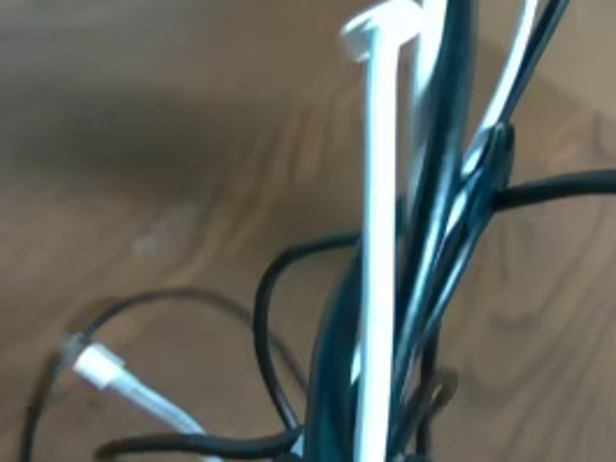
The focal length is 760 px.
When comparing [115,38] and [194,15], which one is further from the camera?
[194,15]

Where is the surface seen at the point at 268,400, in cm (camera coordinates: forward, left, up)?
(46.1, 2.3, -10.3)

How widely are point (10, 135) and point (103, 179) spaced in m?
0.071

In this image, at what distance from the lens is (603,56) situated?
81.8cm

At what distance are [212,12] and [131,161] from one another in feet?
0.768

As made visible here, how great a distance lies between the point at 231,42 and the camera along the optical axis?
2.316 feet

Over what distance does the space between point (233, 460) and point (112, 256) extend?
0.517ft

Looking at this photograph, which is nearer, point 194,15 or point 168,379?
point 168,379

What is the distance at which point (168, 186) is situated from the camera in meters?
0.557

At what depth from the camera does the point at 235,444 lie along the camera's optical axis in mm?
429

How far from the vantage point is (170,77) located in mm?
641

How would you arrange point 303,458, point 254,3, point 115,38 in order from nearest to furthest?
point 303,458
point 115,38
point 254,3

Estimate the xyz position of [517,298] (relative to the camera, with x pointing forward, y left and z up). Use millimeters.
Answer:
(597, -168, -54)

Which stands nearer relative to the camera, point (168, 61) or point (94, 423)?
point (94, 423)

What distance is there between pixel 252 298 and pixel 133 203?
10.9 cm

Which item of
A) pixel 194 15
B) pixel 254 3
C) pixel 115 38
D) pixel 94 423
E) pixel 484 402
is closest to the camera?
pixel 94 423

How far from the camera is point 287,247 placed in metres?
0.552

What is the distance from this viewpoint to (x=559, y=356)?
1.864 ft

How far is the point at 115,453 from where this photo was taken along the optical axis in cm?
40.9

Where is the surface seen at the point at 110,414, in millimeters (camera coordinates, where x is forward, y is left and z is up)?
(424, 108, -101)

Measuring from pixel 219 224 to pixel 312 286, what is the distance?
0.265 feet

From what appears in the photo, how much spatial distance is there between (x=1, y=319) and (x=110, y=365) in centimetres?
6.7

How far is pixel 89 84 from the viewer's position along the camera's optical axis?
1.978 ft
